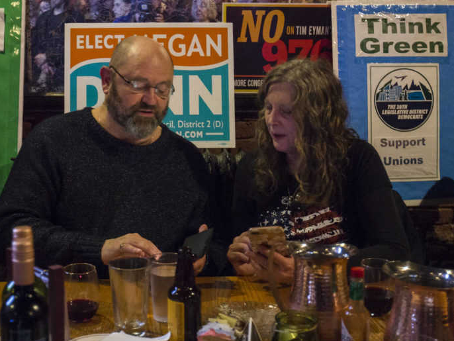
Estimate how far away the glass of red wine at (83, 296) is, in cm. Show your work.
Endpoints: (80, 263), (84, 321)
True size ≈ 13.6 cm
Apparent size = √((84 - 80)² + (321 - 263)²) = 58 px
Focal length ≈ 530 px
Distance from the camera = focal length · true size / apparent size = 530 · 13.6 / 58 = 124.3 cm
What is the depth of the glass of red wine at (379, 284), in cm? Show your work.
Endpoints: (375, 258), (380, 317)
True size ≈ 14.3 cm
Apparent size = √((380 - 375)² + (317 - 258)²) = 59 px
Distance from the camera = focal length · true size / apparent size = 530 · 14.3 / 59 = 128.5 cm
